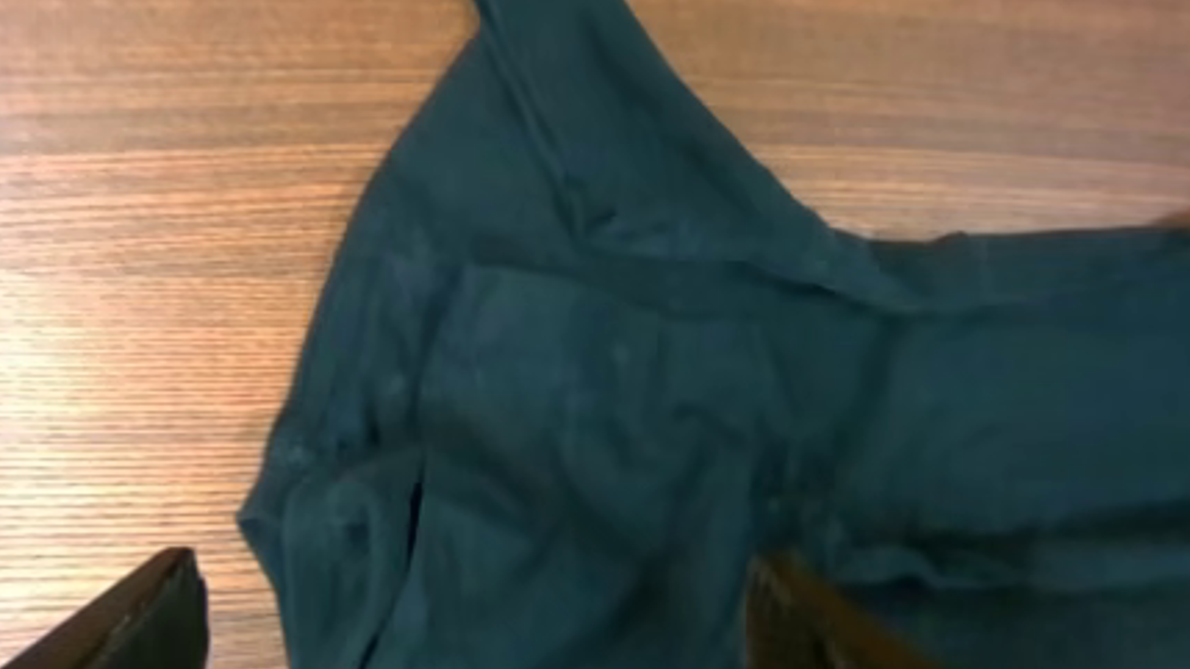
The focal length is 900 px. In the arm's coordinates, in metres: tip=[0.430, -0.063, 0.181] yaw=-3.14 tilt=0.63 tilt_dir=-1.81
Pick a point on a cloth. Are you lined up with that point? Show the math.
Cloth: at (642, 381)
Spot straight below the gripper: (369, 475)
Error right in the image ≈ 0.090 m
Error up in the image ≈ 0.031 m
Image right, in the arm's axes = (cos(yaw), sin(yaw)) = (cos(-3.14), sin(-3.14)) = (-1.000, -0.002)
Image up, in the arm's axes = (-sin(yaw), cos(yaw)) = (0.002, -1.000)
Move = error right × image right + error up × image up = 0.090 × (-1.000, -0.002) + 0.031 × (0.002, -1.000) = (-0.090, -0.031) m
Goal = tip + move = (0.430, -0.063) + (-0.090, -0.031) = (0.340, -0.094) m
Length of the move = √((-0.090)² + (-0.031)²) = 0.095 m
Lined up (within 0.02 m)? 0.095 ≥ 0.02, so no
